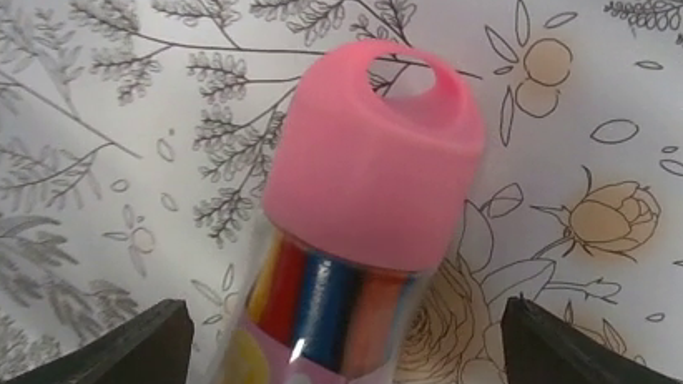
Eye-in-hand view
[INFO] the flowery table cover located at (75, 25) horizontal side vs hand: left
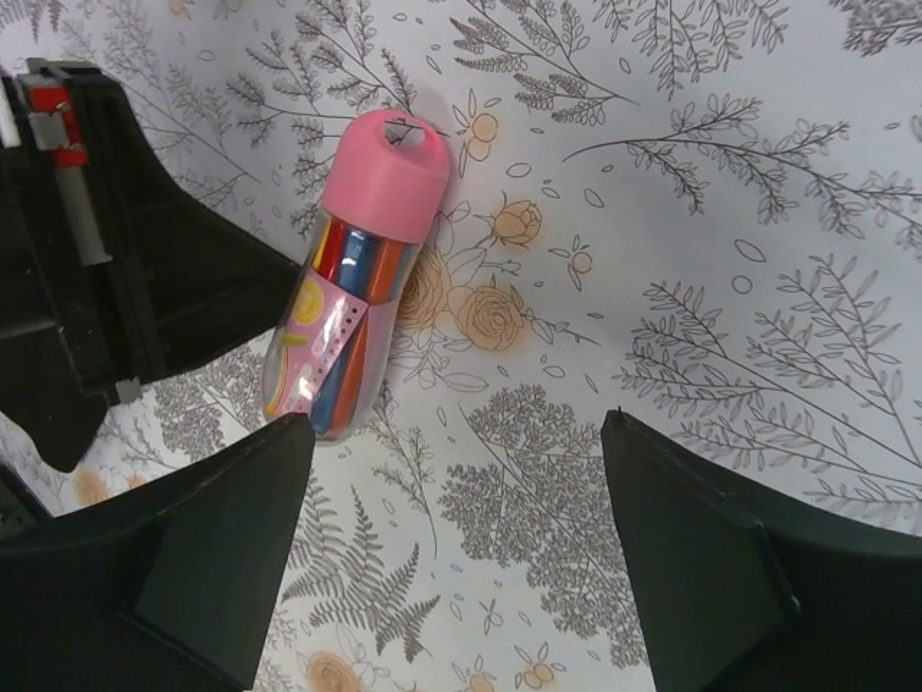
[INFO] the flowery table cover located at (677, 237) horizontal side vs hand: right
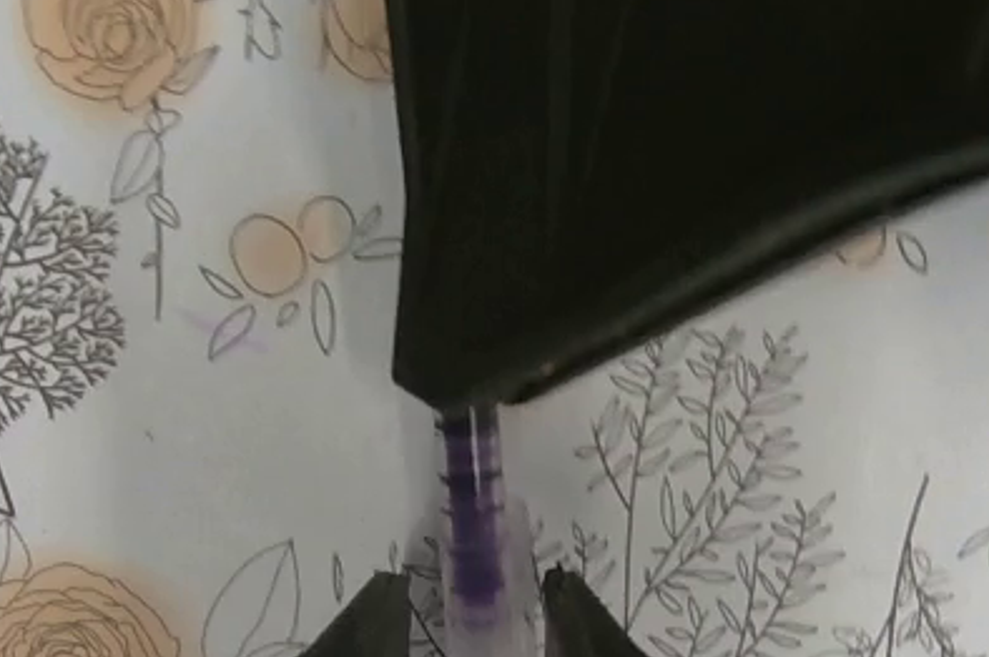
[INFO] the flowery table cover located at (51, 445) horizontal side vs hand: left
